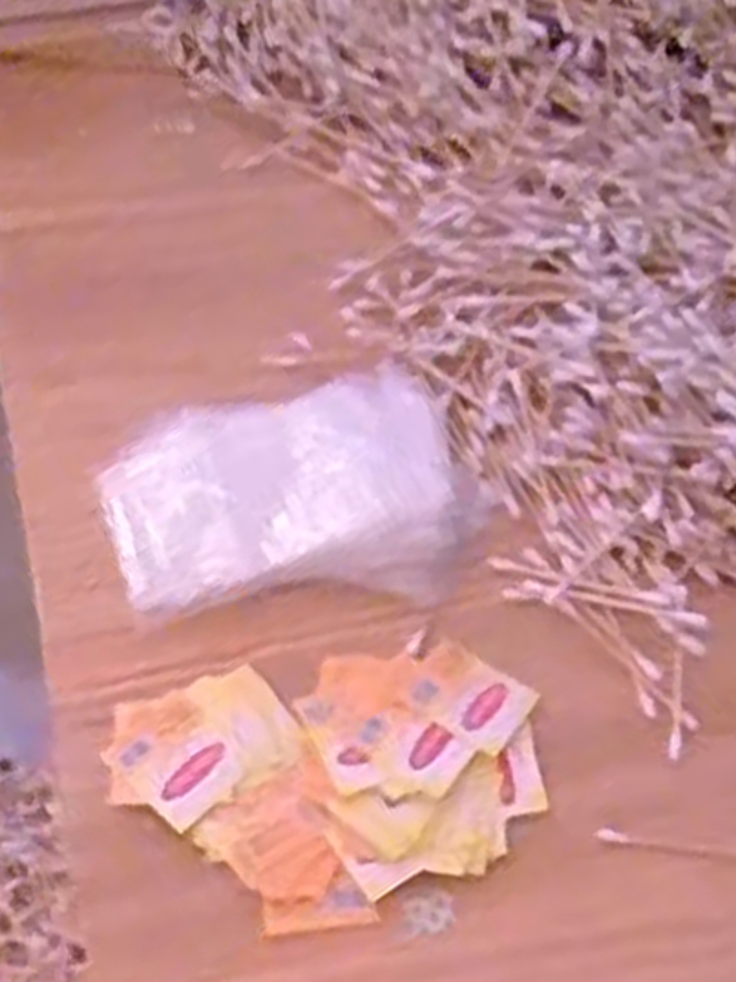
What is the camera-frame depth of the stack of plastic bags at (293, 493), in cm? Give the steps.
Opposite edges: (119, 567), (490, 492)
True size across the view: about 15.0 cm
Size in the image = sqrt((490 - 119)^2 + (567 - 492)^2) = 379 px
Focal length: about 1380 px
Depth = focal length * true size / size in the image = 1380 * 15.0 / 379 = 54.6 cm
